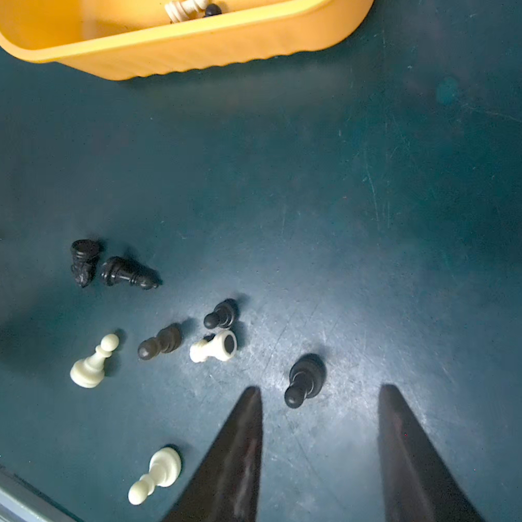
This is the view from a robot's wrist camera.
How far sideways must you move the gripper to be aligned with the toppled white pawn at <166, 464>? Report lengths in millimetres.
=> 98 mm left
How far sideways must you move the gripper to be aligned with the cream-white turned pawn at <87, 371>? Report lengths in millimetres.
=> 160 mm left
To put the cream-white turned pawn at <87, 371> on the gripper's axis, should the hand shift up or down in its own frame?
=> down
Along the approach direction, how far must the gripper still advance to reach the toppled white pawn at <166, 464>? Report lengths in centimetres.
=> around 7.6 cm
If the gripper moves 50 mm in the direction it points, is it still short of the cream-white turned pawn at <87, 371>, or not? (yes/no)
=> yes
